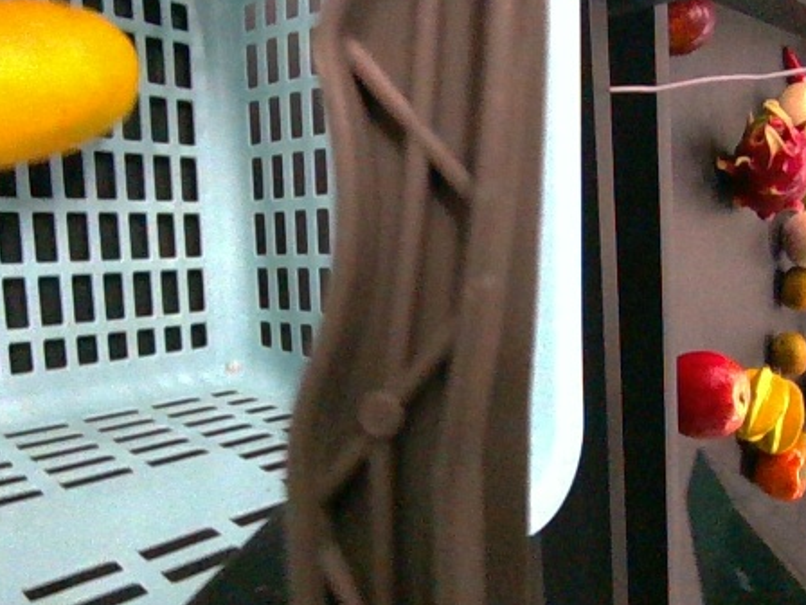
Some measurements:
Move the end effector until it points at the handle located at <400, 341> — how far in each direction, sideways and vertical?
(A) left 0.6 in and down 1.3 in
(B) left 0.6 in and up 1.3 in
(B)
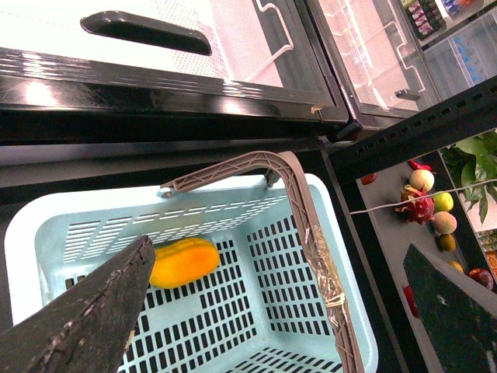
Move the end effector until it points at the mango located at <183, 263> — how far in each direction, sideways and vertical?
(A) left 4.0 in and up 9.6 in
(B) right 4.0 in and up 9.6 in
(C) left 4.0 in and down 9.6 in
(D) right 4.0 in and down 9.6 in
(C)
